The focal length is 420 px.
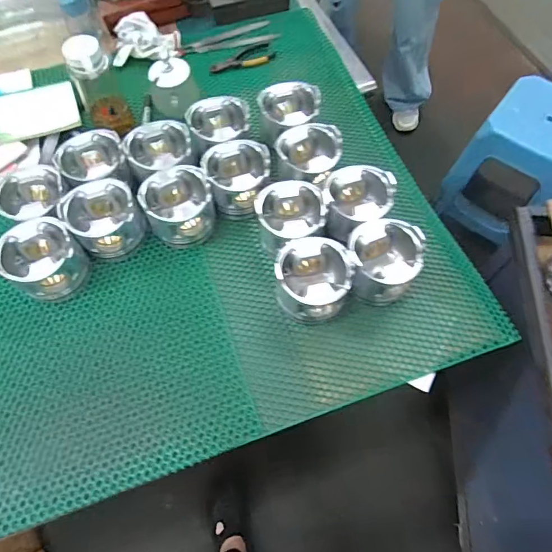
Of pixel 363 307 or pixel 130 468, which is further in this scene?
pixel 363 307

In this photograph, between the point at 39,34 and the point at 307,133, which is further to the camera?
the point at 39,34

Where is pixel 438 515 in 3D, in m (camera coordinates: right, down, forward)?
(0.412, 0.605, 1.052)

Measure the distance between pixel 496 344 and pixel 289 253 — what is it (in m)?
0.360

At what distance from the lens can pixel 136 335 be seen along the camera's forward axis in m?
0.659

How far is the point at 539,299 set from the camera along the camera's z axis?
0.669 m

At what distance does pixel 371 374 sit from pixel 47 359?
500mm

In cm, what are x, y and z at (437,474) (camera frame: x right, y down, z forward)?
(42.3, 51.9, 108.7)

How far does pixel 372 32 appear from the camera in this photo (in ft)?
5.064

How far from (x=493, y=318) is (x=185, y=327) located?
49.3 centimetres

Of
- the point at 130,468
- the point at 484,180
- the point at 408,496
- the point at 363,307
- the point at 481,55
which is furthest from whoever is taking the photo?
the point at 481,55

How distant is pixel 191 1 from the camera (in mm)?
951

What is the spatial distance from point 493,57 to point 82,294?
6.847 feet

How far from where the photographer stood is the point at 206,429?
23.43 inches

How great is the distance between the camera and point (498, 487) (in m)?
0.823

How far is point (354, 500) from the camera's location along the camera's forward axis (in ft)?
3.713

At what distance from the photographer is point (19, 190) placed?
2.243ft

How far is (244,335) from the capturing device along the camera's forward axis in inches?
26.00

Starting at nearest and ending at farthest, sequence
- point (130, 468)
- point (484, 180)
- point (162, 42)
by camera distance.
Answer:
point (130, 468)
point (162, 42)
point (484, 180)

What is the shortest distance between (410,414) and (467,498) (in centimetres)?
25.6

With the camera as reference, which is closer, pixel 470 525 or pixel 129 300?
pixel 129 300

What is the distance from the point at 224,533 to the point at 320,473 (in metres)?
0.303

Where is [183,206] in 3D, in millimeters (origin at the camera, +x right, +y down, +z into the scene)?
(-149, -112, 669)
